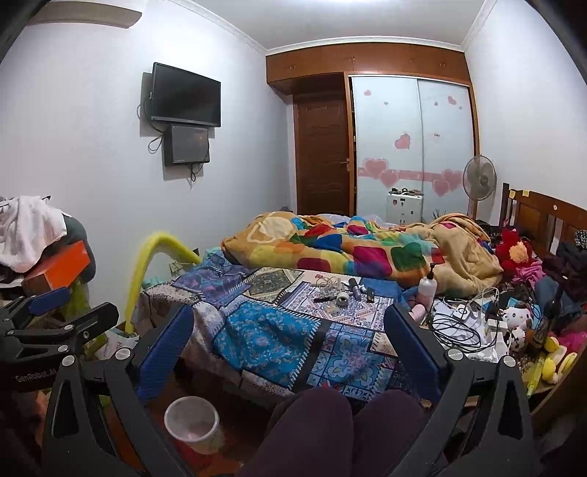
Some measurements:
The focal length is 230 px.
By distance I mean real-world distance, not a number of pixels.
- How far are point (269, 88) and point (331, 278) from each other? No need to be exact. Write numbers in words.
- Two hundred seventy-three centimetres.
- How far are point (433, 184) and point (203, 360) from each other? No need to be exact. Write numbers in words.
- Two hundred fifty-eight centimetres.
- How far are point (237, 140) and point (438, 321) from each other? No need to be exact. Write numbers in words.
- Two hundred eighteen centimetres.
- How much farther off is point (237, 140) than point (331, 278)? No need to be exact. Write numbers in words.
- One hundred twenty-five centimetres.
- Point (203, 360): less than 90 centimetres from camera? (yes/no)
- Yes.
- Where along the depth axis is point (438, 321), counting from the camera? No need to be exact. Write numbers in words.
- Sixty-one centimetres.
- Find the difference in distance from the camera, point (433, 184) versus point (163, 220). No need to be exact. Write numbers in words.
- Sixty-seven centimetres.
